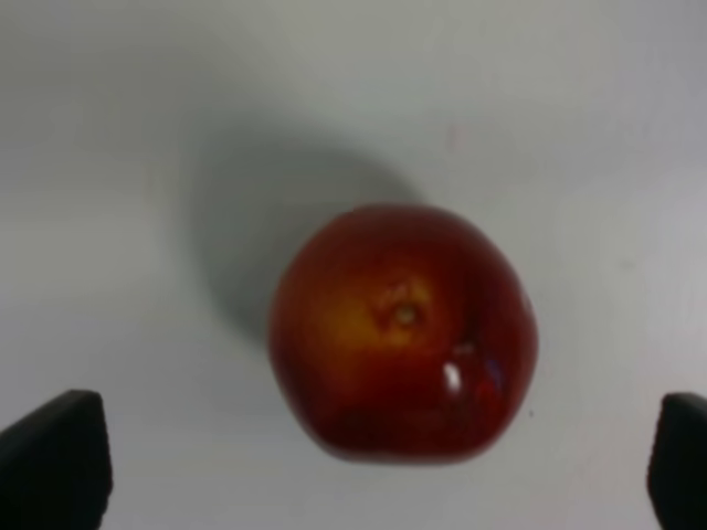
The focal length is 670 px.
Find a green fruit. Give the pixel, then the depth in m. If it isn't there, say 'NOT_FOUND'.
NOT_FOUND
Where in the image do you see the pomegranate, and how far from the camera (in m)? If it isn't there, say 'NOT_FOUND'.
(x=403, y=331), 0.15 meters
